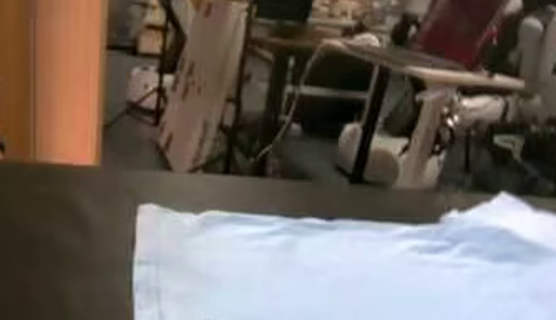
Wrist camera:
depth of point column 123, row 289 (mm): 360
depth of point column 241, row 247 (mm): 448
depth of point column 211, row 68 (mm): 2585
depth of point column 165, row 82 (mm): 3497
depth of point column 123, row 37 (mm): 5468
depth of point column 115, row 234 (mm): 428
